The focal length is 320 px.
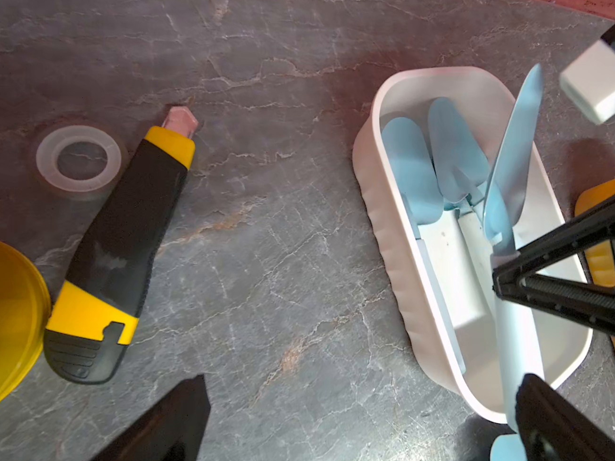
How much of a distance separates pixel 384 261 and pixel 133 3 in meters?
0.26

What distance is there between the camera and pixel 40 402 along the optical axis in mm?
198

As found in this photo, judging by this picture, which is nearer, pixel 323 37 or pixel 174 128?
pixel 174 128

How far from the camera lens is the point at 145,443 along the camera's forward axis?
8.0 centimetres

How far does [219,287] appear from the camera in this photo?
0.755 feet

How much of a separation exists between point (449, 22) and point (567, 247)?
0.31 m

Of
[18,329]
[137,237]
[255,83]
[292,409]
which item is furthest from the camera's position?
[255,83]

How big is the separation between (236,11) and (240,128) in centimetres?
9.9

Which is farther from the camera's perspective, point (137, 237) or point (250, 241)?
point (250, 241)

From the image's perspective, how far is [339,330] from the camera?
0.810 ft

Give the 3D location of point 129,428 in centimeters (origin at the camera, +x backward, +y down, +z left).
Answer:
(-8.3, 4.2, 3.9)

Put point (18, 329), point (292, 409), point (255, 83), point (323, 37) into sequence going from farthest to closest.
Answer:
point (323, 37) > point (255, 83) > point (292, 409) > point (18, 329)

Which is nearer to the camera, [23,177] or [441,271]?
[23,177]

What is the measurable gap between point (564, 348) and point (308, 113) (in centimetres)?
28.0

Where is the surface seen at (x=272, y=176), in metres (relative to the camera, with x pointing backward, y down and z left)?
(-0.253, -0.039, 0.025)

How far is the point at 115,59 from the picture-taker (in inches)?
9.34

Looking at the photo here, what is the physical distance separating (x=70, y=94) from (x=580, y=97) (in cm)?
29.5

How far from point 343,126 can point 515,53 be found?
0.950ft

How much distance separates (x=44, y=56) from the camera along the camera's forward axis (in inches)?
8.91

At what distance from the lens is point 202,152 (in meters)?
0.24

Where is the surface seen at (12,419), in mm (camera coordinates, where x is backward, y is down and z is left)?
(-194, 89, 146)

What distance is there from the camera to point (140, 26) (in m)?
0.25

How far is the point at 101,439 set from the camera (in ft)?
0.66
